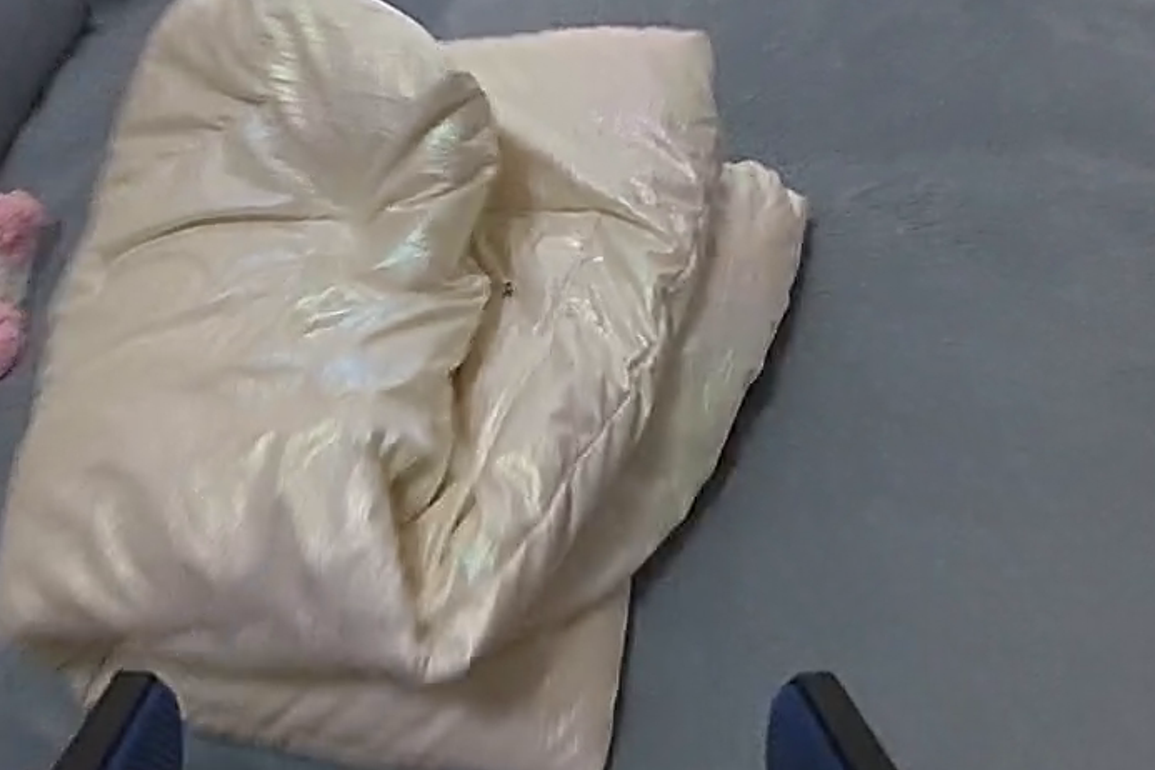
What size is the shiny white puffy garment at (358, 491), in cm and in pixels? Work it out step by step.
Real size ≈ 29.5 cm
Edge pixels: (275, 745), (508, 39)
Size in the image = √((508 - 275)² + (745 - 39)²) = 743 px
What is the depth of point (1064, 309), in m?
0.366
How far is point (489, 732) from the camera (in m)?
0.341
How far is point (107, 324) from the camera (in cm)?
37.2
